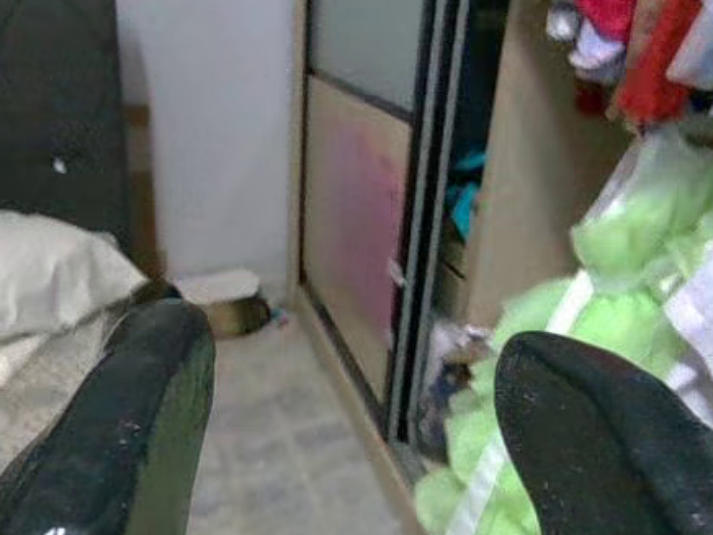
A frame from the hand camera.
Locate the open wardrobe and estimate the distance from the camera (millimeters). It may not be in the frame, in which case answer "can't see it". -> (509, 157), 1052 mm
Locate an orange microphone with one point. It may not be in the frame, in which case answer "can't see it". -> can't see it
